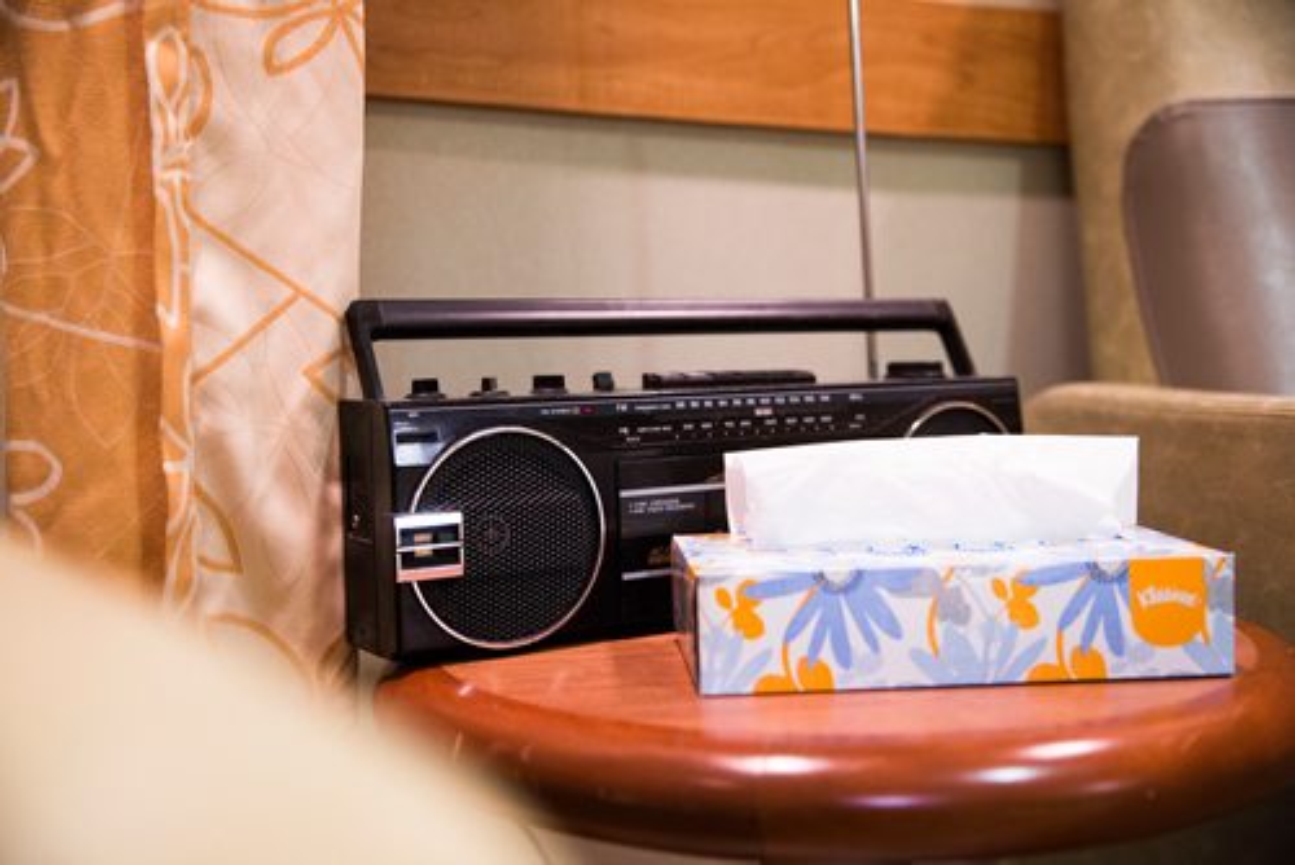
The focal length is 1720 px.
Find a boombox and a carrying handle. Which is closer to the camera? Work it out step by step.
Boombox: at (591, 462), depth: about 82.0 cm
Carrying handle: at (638, 325), depth: about 90.6 cm
Comparison: 82.0 < 90.6
Closer: boombox
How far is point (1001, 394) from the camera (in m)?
0.93
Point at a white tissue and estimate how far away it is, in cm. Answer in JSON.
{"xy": [938, 488], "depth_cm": 74.5}
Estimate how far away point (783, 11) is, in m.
1.12
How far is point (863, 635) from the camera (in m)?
0.71
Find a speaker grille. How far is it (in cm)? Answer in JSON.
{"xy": [514, 537], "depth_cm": 80.2}
